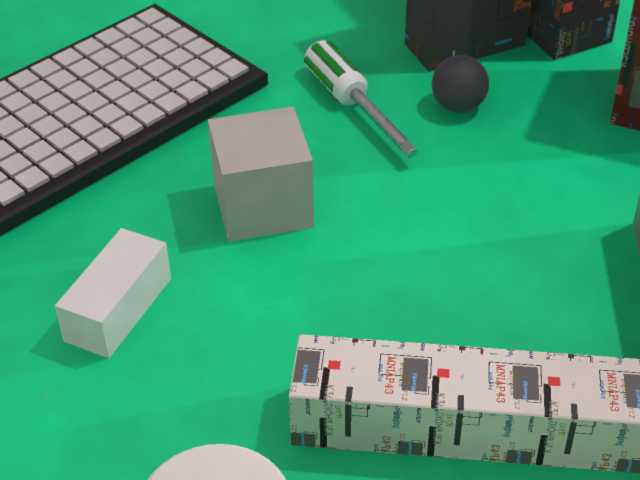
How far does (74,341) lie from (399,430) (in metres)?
0.197

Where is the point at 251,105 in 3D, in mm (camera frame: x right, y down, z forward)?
(-49, -96, 835)

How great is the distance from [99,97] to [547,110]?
12.34 inches

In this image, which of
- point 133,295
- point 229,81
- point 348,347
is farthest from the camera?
point 229,81

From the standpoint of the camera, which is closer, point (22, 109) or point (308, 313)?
point (308, 313)

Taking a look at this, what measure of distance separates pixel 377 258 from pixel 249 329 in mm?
95

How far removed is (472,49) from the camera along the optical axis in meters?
0.864

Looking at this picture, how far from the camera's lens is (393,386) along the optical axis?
595 millimetres

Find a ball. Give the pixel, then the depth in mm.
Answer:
(460, 83), 797 mm

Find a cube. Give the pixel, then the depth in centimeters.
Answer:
(262, 173), 70.2 centimeters

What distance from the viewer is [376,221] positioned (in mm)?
745

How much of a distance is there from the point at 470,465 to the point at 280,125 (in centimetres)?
24.5

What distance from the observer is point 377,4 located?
0.928 metres

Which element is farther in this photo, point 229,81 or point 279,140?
point 229,81

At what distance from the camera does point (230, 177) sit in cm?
69.9

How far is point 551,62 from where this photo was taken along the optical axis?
86.8cm

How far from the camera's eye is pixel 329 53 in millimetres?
837

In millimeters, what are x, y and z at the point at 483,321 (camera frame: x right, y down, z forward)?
(95, 47, 682)

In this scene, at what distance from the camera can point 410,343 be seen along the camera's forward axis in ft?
2.019
